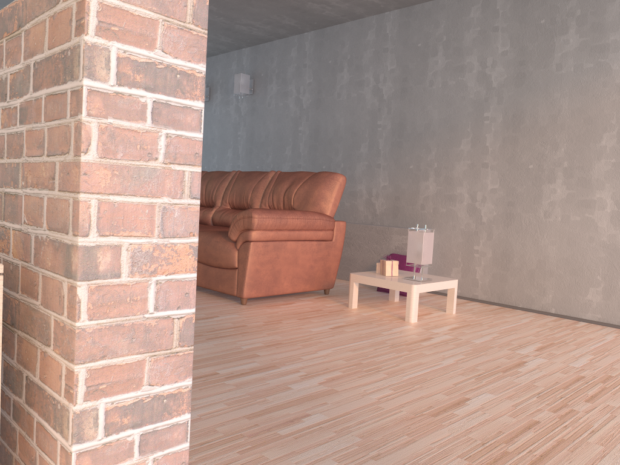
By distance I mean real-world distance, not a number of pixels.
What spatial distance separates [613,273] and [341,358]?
218 cm

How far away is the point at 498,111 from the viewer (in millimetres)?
4134

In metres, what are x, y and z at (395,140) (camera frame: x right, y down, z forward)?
(0.77, -0.83, 4.81)

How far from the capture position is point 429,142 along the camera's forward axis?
4568 mm

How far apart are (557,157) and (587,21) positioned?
94 centimetres

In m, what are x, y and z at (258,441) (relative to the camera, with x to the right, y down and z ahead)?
(-0.15, 0.63, 1.61)

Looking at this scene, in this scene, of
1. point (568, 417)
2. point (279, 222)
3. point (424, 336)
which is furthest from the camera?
point (279, 222)

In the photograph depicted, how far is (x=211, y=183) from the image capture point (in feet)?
16.7

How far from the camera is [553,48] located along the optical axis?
3844mm

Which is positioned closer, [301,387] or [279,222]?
[301,387]

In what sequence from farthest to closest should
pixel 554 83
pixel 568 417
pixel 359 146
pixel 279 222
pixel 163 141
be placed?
pixel 359 146 → pixel 554 83 → pixel 279 222 → pixel 568 417 → pixel 163 141

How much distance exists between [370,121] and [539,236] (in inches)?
74.4

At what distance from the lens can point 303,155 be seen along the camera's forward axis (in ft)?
18.5

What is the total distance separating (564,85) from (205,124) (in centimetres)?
444

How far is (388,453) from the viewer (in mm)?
1586

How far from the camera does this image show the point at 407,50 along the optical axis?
4722 millimetres

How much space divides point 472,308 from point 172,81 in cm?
352

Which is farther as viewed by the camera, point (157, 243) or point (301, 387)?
point (301, 387)

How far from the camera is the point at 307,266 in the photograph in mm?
3931

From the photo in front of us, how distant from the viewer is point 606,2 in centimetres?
360

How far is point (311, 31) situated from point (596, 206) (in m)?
3.31

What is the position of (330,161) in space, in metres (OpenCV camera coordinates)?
(0.20, -0.71, 5.38)

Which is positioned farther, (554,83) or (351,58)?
(351,58)
